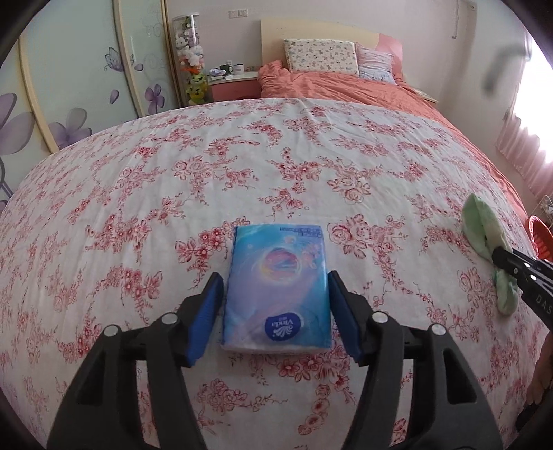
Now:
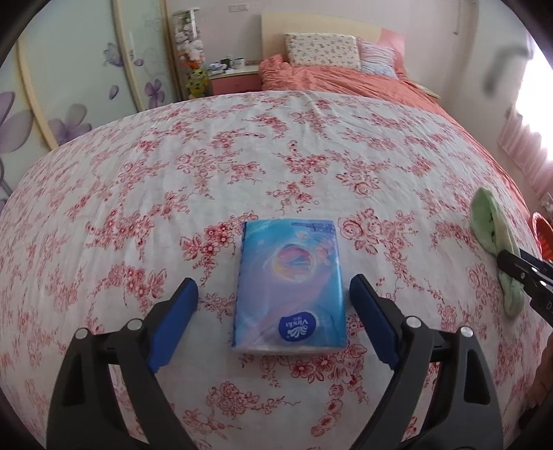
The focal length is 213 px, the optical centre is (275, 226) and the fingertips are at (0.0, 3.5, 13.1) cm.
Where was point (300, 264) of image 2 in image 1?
[287, 267]
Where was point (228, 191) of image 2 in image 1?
[222, 197]
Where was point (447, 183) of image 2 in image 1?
[439, 188]
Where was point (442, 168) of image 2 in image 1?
[436, 173]
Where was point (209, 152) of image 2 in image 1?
[205, 159]
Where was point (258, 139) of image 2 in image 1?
[252, 146]
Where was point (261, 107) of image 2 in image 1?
[256, 114]
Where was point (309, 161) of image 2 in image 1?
[301, 168]
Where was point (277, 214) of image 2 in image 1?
[268, 219]
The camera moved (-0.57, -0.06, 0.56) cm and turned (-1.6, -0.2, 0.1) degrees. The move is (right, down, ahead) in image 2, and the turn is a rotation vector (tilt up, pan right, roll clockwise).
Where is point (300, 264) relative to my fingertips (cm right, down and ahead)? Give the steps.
Match in image 1: (287, 267)
Lens distortion: small
Without the rotation = (287, 267) rotated by (1.6, 0.2, -0.1) degrees = (288, 261)
Disparity in x = 288 - 300 = -12 px
Pixels from centre = 288 - 275 = 13 px
Depth = (focal length · move right - pixels from centre · move ahead) / disparity = (213 · (-0.57) - 13 · 0.56) / (-12) = (-121.41 - 7.28) / (-12) = -128.69 / (-12) = 10.7 cm
Right of the camera = (x - centre x) · depth / focal length = (300 - 275) · 10.7 / 213 = 1.3 cm
Down from the camera = (y - centre y) · depth / focal length = (264 - 226) · 10.7 / 213 = 1.9 cm
From the fingertips = (right, down, depth) - fingertips = (1.3, 1.9, 10.7) - (0.0, 3.5, 13.1) = (1.3, -1.6, -2.4) cm
Is that point where the fingertips would close? no
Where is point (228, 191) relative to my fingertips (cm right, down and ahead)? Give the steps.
Match in image 1: (222, 197)
Lens distortion: small
Without the rotation = (222, 197) rotated by (1.6, 0.2, -0.1) degrees = (223, 191)
Disparity in x = 223 - 228 = -5 px, too small to triangulate
Depth by eye ≈ 16.3 cm
Right of the camera = (x - centre x) · depth / focal length = (228 - 275) · 16.3 / 213 = -3.6 cm
Down from the camera = (y - centre y) · depth / focal length = (191 - 226) · 16.3 / 213 = -2.7 cm
From the fingertips = (right, down, depth) - fingertips = (-3.6, -2.7, 16.3) - (0.0, 3.5, 13.1) = (-3.6, -6.2, 3.2) cm
Is that point where the fingertips would close? no
